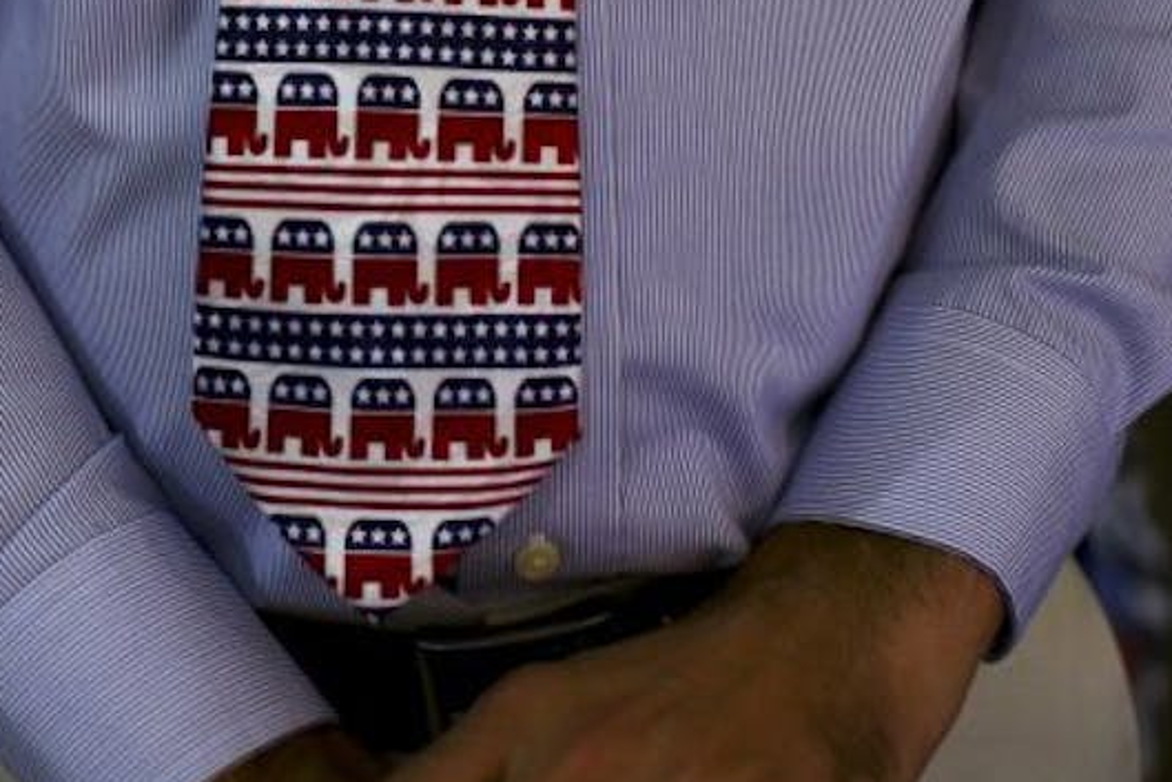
Is pixel (1157, 619) located more distant from the camera compared to pixel (284, 459)?
A. Yes
B. No
A
what is distance of the black leather belt to the camera
A. 4.4 feet
B. 7.4 feet
A
Between pixel (1157, 619) and the black leather belt at (466, 654), what's the distance?
A. 2.3 feet
B. 21.3 feet
C. 4.8 feet
D. 10.1 feet
A
Estimate the camera's range to pixel (803, 198).
A. 9.4 feet
B. 4.5 feet
B
What's the z-distance of pixel (512, 769) from the camera?
A. 8.6 feet
B. 2.0 feet
C. 4.2 feet
C
If you stretched a string from pixel (284, 459) straight to pixel (803, 198), how long would it be?
A. 1.1 feet
B. 0.7 feet
C. 0.5 feet
D. 1.6 feet
C
